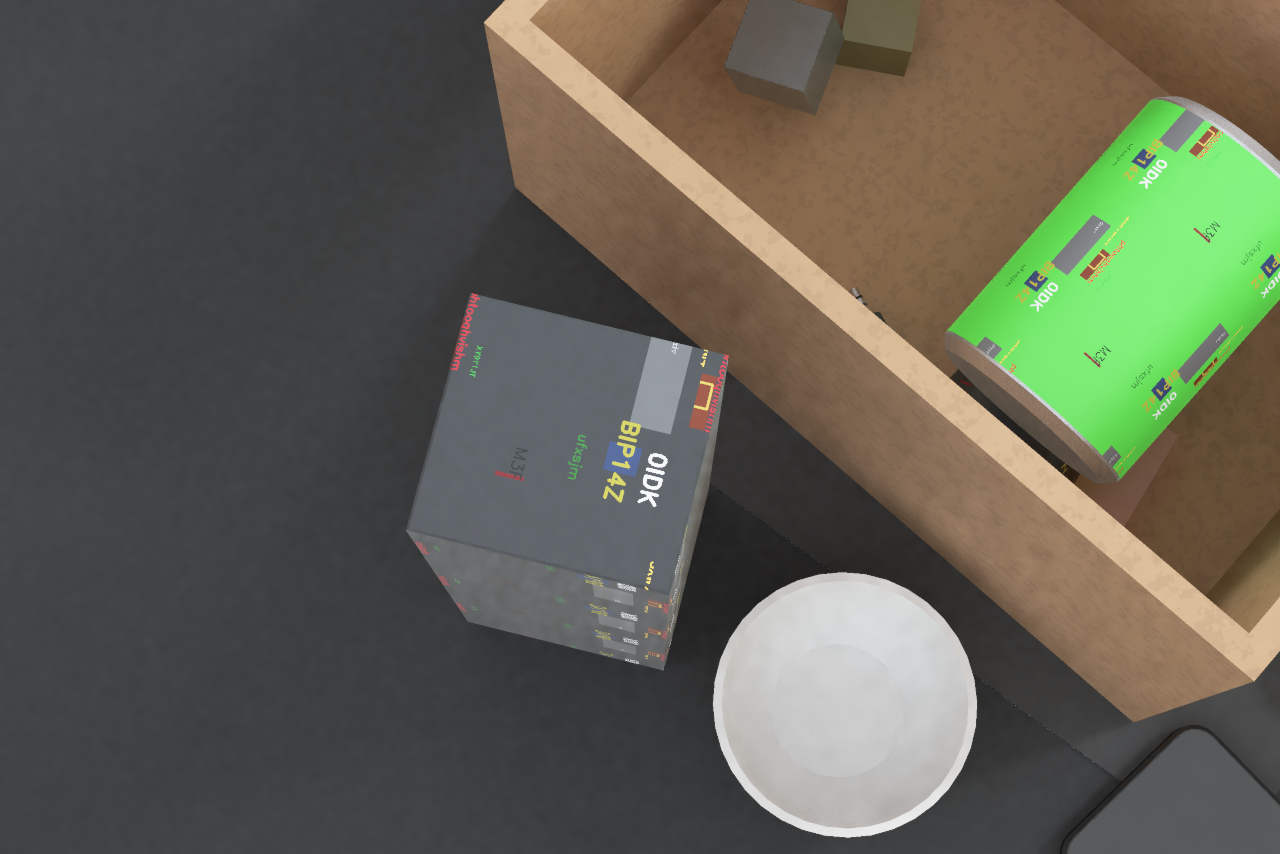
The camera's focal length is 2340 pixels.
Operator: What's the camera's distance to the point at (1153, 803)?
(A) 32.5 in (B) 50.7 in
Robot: A
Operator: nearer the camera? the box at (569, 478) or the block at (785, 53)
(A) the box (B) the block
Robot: A
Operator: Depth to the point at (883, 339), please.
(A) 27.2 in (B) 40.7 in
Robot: A
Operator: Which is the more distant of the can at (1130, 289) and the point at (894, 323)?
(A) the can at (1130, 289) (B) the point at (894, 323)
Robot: B
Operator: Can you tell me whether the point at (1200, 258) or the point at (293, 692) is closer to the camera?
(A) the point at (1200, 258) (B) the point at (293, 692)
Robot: A
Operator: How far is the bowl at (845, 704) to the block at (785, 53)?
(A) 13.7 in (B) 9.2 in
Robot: B
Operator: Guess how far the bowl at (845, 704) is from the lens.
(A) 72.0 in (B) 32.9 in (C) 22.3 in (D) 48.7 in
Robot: B
